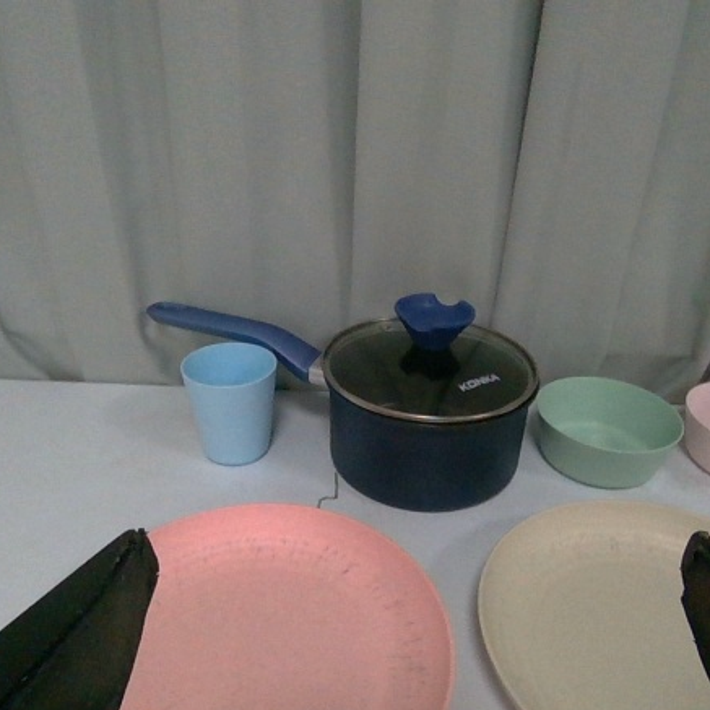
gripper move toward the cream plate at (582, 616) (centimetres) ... 14.0 to the right, 25.2 down, 20.6 forward
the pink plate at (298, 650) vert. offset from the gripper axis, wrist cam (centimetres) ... 25.4 down
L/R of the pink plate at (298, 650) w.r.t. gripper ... left
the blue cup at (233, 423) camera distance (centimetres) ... 51.7
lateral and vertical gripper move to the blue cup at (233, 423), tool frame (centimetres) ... 9.8 to the left, 20.5 down
